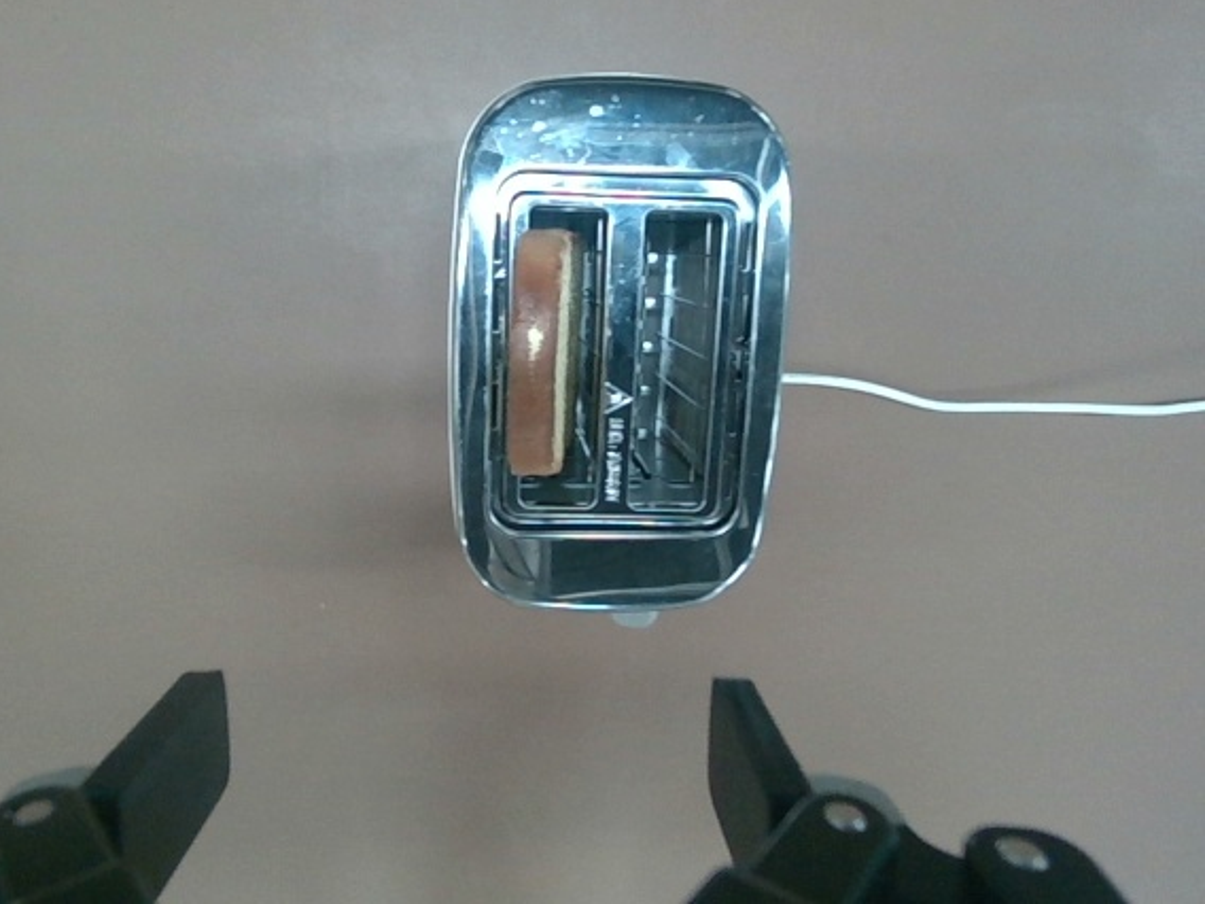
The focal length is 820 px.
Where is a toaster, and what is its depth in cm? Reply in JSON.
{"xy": [616, 117], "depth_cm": 35.9}
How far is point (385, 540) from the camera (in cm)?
57.8
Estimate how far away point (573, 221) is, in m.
0.371
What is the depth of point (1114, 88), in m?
0.543
